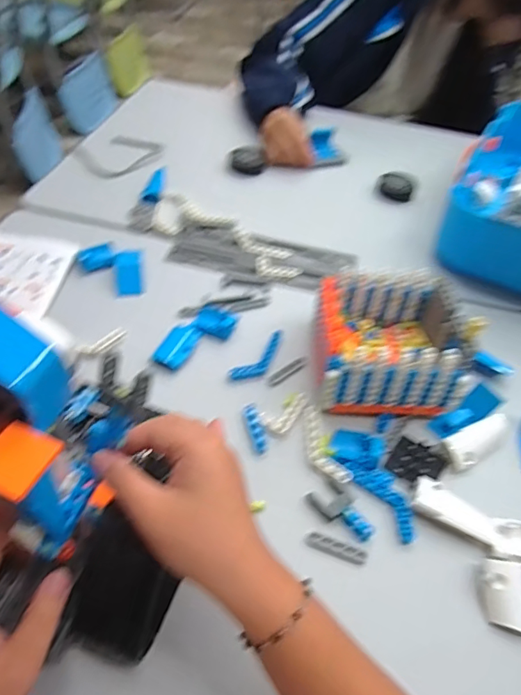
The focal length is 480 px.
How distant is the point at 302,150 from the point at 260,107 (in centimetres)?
13.2

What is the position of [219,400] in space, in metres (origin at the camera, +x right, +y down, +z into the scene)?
(-0.041, 0.052, 0.478)

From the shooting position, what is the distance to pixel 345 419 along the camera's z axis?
46.7 centimetres

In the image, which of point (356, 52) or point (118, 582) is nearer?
point (118, 582)

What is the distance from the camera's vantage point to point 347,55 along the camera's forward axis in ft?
2.92

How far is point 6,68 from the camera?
1.38 m

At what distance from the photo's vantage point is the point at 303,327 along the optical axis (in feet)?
1.79

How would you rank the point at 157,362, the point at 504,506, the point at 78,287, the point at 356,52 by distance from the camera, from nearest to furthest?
1. the point at 504,506
2. the point at 157,362
3. the point at 78,287
4. the point at 356,52

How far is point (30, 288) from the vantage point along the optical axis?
1.759 feet

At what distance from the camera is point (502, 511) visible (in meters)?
0.42

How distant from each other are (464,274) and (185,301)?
14.81 inches

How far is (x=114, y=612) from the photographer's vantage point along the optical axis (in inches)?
13.90

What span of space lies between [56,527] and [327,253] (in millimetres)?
473

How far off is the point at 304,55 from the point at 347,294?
1.962 ft

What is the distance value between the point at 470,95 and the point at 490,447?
0.93 m

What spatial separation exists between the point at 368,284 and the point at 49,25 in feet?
5.30

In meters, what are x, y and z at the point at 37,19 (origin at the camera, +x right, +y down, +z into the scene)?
(-0.697, -1.025, 1.513)

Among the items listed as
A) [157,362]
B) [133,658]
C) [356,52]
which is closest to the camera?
[133,658]

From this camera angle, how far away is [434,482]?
424 millimetres

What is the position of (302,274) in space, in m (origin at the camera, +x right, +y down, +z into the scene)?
(0.052, -0.090, 0.599)

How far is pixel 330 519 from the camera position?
1.343 ft

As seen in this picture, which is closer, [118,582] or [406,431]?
[118,582]

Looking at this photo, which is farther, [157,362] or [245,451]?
[157,362]
